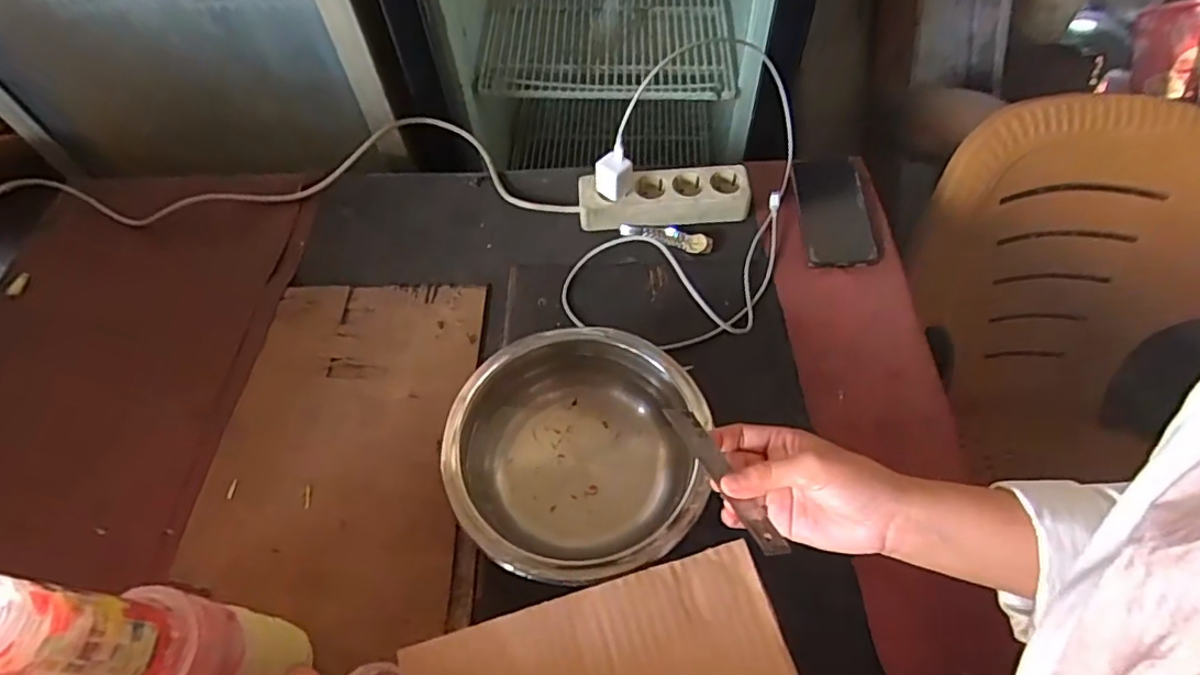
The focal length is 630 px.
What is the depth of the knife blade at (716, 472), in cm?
37.1
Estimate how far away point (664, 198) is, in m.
0.737
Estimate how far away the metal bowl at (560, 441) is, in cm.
56.0
